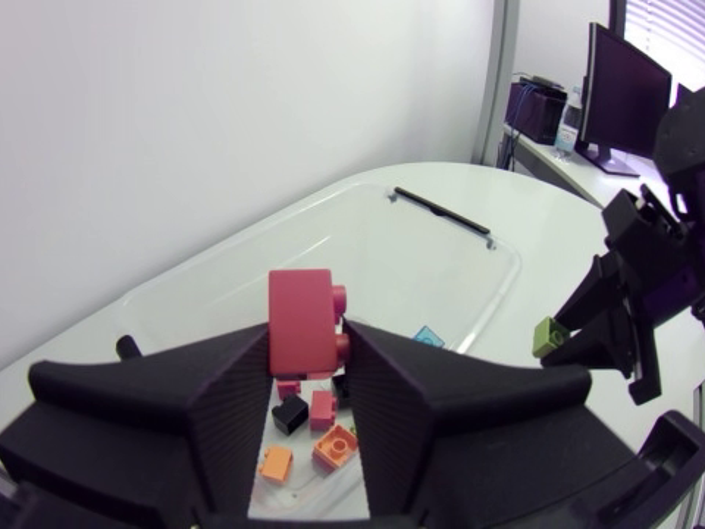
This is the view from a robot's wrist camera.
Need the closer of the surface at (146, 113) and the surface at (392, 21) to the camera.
The surface at (146, 113) is nearer.

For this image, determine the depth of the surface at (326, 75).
Looks like 22.2 in.

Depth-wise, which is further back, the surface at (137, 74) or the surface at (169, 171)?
I think the surface at (169, 171).

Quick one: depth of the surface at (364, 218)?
I'd say 14.0 in.

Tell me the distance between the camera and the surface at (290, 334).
3.7 in, roughly.

